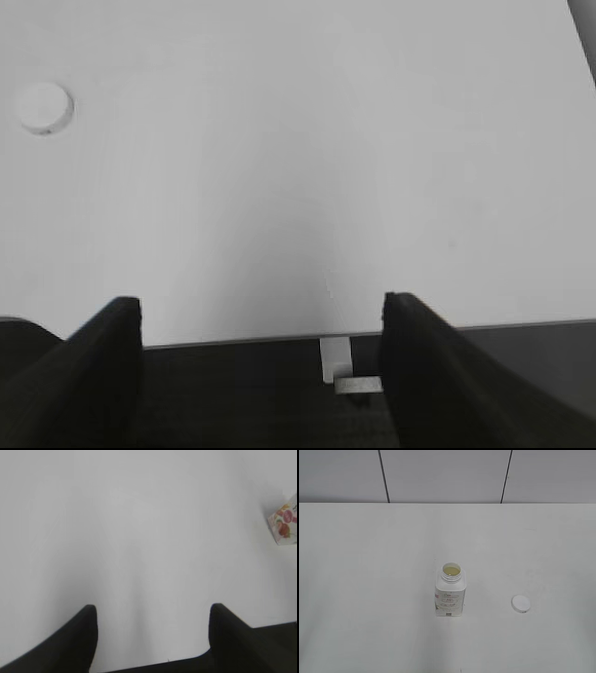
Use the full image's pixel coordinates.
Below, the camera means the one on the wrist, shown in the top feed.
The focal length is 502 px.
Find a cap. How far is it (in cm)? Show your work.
Location: (45, 108)
Opposite edges: (45, 82), (45, 136)
Span in the image = 136 - 82 = 54 px
Real span: about 4.0 cm
Depth = focal length * real span / span in the image = 502 * 4.0 / 54 = 37.2 cm
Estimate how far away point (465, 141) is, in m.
0.37
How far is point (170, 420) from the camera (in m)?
0.97
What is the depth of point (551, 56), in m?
0.40
